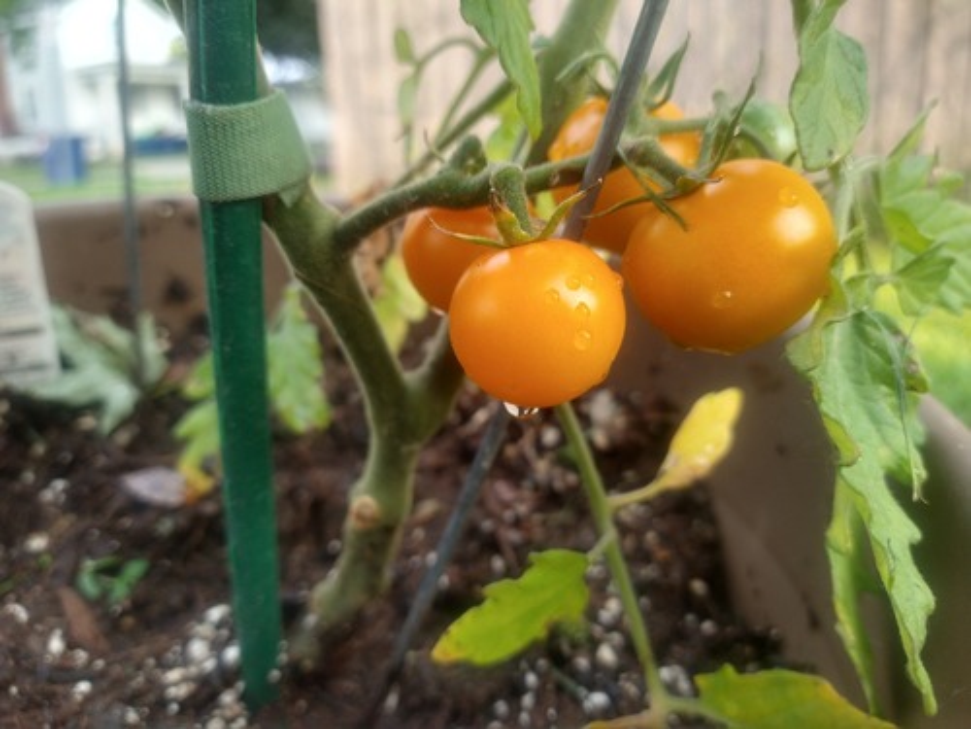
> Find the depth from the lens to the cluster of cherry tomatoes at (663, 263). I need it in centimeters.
22.4
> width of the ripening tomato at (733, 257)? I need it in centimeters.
3.2
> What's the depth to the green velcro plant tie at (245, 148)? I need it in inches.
9.9
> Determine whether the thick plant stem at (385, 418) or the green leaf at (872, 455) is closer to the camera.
green leaf
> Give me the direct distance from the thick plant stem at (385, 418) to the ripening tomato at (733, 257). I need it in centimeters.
10.2
